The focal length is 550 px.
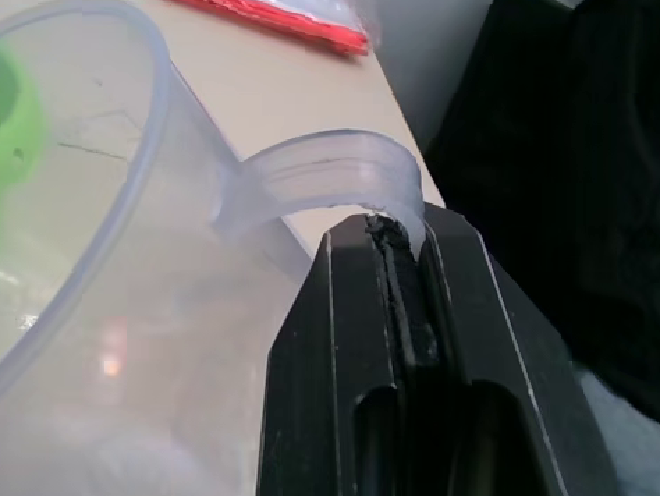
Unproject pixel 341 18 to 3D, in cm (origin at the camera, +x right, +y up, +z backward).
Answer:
(1.3, 25.8, -61.3)

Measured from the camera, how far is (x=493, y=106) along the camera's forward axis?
2.544ft

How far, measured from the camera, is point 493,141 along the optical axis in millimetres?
772

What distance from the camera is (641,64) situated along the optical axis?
593 millimetres

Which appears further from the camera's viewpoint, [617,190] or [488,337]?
[617,190]

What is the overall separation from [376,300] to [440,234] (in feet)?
0.049

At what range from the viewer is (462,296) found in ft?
0.208

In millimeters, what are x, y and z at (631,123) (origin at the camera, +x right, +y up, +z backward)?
(337, 139, -595)

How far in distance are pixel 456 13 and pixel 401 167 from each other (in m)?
0.814

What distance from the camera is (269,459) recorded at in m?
0.061

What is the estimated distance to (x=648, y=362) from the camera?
24.48 inches

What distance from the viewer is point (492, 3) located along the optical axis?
29.56 inches

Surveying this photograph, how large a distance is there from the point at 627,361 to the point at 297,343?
68.3 cm

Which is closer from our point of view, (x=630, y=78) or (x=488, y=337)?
(x=488, y=337)

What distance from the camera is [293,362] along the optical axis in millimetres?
60

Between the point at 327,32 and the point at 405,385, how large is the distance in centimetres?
57.9

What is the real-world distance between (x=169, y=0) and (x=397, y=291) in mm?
558

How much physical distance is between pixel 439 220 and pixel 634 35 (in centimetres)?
65.8

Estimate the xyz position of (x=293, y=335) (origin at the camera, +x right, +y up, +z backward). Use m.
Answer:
(-0.004, -0.010, -0.063)

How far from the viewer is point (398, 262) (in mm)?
71
